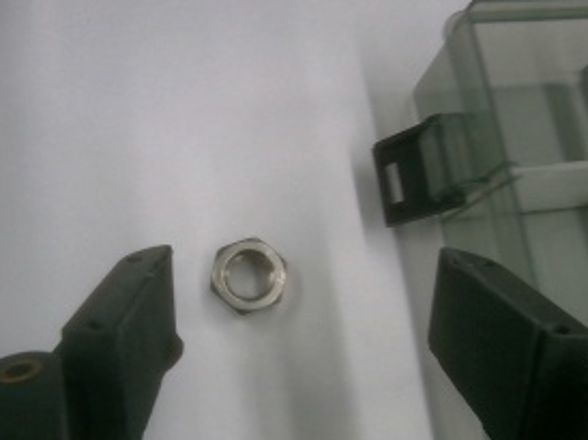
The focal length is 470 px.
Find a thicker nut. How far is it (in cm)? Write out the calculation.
Pixel: (243, 305)
Opposite edges: (221, 248), (276, 303)
Span in pixels = sqrt((276 - 221)^2 + (303 - 248)^2) = 78 px
True span ≈ 2.2 cm
Depth = focal length * true span / span in pixels = 470 * 2.2 / 78 = 13.3 cm
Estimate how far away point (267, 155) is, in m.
0.155
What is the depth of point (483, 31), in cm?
13.2
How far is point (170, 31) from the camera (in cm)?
16.2
